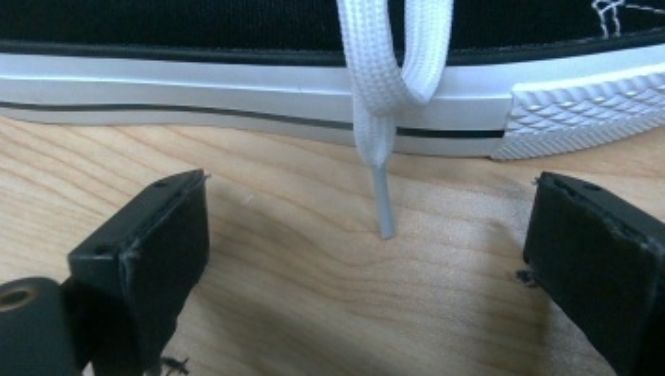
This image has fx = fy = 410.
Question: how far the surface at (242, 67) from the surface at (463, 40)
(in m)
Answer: 0.049 metres

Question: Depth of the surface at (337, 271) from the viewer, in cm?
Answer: 10.2 centimetres

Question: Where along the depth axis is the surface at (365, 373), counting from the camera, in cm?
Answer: 9.2 centimetres

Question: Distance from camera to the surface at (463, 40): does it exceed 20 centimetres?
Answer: nope

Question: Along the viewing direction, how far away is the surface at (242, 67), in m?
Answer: 0.093 metres

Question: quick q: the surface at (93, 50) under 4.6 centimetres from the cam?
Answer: nope

